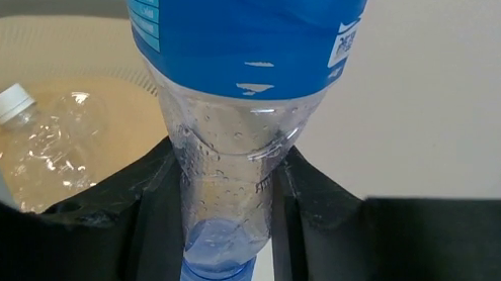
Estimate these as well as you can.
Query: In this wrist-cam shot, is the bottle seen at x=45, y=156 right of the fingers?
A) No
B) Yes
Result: A) No
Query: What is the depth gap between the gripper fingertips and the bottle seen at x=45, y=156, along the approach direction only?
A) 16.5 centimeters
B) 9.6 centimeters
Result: B) 9.6 centimeters
